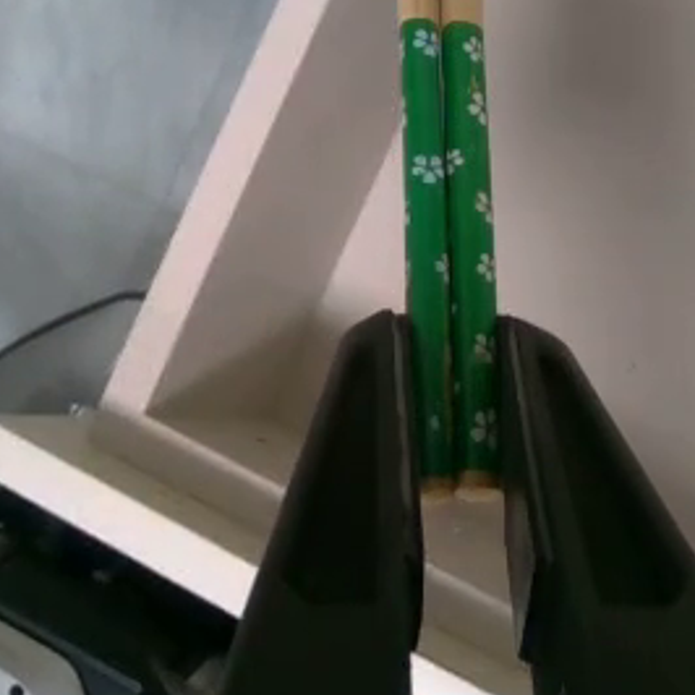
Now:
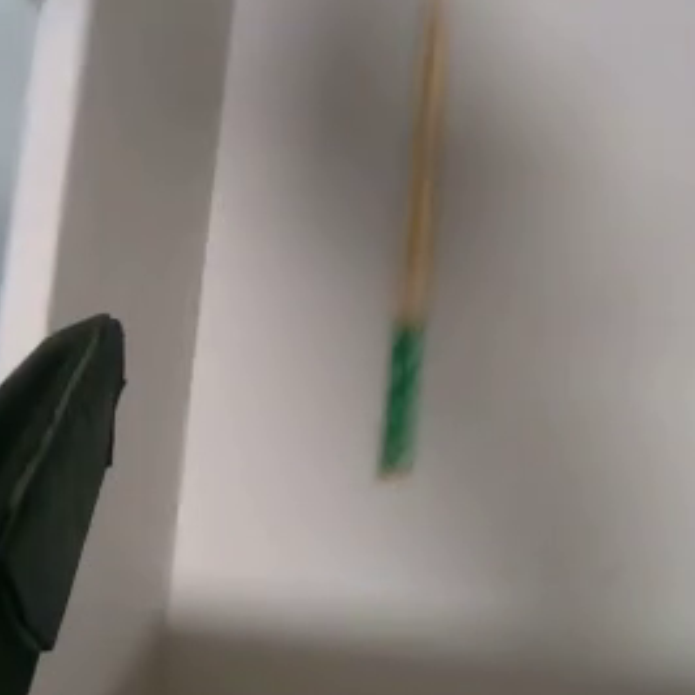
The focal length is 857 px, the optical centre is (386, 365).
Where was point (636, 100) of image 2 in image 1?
out of view
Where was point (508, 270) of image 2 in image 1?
out of view
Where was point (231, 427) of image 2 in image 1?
hidden
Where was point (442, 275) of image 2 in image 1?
[672, 86]
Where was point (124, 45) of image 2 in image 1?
out of view
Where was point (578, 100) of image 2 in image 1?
out of view
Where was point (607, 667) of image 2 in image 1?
[692, 487]
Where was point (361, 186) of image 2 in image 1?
out of view
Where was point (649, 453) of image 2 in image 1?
out of view
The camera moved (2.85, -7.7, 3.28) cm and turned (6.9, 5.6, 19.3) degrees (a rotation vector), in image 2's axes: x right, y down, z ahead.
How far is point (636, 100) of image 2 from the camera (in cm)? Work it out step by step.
Same point in image 1: out of view, so can't triangulate
Depth ≈ 41.3 cm
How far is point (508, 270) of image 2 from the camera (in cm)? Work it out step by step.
Same point in image 1: out of view, so can't triangulate
Depth ≈ 42.1 cm
